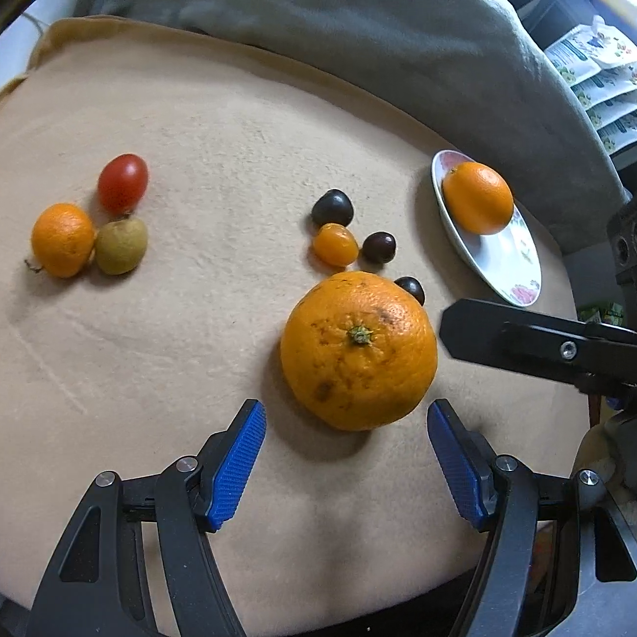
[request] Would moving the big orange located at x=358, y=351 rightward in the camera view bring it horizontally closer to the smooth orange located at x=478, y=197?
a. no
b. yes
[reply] b
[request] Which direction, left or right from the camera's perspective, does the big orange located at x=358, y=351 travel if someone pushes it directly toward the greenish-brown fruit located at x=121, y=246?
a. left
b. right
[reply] a
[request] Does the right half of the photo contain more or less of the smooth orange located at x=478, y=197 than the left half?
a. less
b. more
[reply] b
